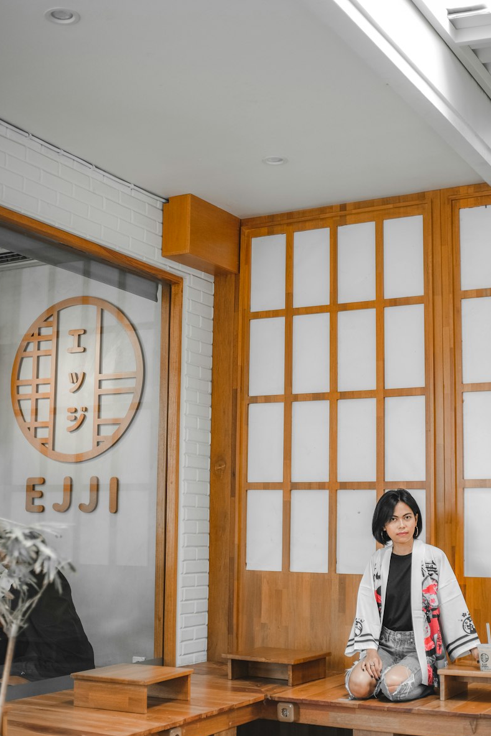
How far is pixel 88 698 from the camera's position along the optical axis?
11.8 ft

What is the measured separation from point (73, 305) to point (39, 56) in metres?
1.26

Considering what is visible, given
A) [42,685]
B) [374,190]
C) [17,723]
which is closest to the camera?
[17,723]

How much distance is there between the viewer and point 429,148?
13.4ft

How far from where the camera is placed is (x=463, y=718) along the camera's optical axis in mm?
3484

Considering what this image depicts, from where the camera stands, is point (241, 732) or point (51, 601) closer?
point (51, 601)

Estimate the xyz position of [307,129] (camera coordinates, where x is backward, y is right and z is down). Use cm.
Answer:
(-391, 27, -104)

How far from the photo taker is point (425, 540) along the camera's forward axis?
14.3 feet

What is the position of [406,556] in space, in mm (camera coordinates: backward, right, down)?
(-4098, 737, 866)

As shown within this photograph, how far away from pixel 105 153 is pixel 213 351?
1359 millimetres

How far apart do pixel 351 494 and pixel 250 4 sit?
100 inches

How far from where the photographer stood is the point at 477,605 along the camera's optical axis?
4.21 m

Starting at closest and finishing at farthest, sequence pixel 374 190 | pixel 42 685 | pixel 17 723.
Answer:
pixel 17 723 < pixel 42 685 < pixel 374 190

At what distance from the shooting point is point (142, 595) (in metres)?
4.55

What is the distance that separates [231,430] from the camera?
499 centimetres

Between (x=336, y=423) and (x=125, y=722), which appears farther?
(x=336, y=423)

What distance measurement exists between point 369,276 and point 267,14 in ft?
6.44

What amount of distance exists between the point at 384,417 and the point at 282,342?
29.1 inches

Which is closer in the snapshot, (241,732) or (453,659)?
(453,659)

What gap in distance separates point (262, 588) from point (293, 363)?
1.22m

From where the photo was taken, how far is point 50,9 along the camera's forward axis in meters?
2.99

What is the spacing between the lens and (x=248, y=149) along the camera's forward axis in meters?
4.15

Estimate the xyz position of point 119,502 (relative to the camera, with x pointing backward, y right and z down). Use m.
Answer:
(-4.44, -0.62, 0.66)
